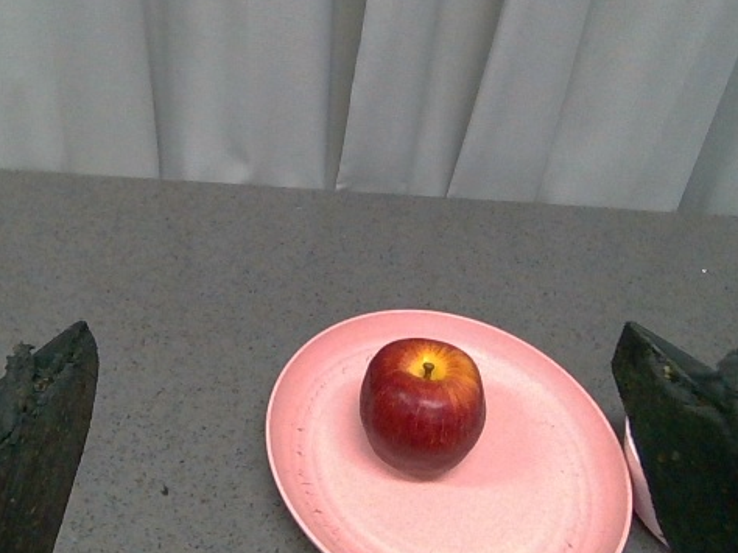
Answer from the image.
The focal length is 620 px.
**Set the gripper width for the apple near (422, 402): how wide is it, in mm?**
74 mm

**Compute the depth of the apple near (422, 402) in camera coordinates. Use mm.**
357 mm

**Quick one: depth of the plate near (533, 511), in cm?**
37.9 cm

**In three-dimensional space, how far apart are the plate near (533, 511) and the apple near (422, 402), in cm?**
10.6 cm

